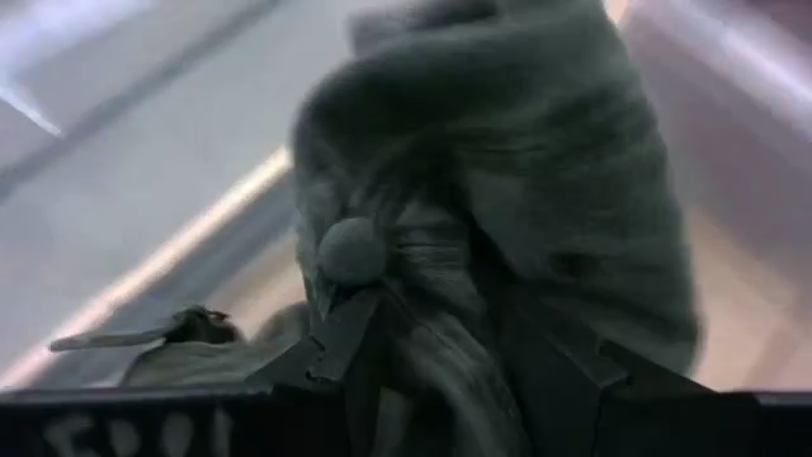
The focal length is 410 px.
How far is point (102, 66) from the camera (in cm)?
28.5
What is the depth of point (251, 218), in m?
0.221
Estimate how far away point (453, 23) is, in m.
0.102
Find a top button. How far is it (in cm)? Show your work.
Location: (349, 249)
Edge pixels: (317, 251), (386, 251)
Span in pixels = 386 - 317 = 69 px
Real span ≈ 1.6 cm
Depth = focal length · real span / span in pixels = 410 · 1.6 / 69 = 9.5 cm
